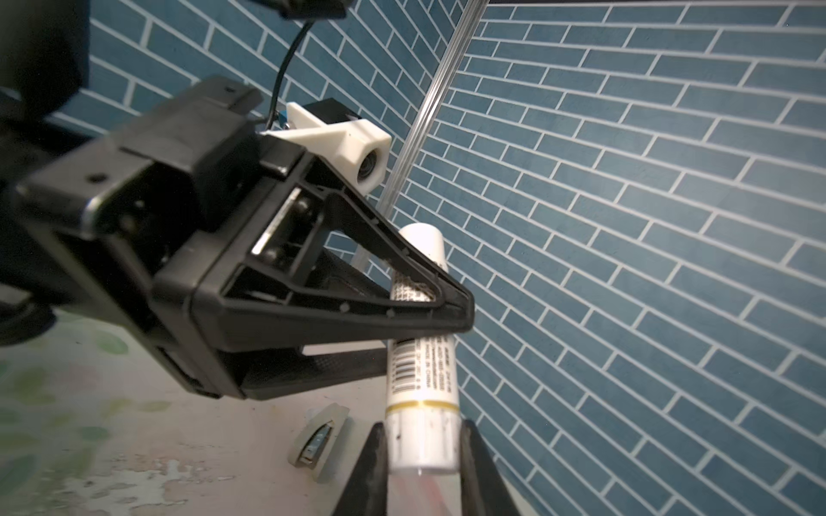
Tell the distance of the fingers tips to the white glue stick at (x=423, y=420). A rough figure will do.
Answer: 1 cm
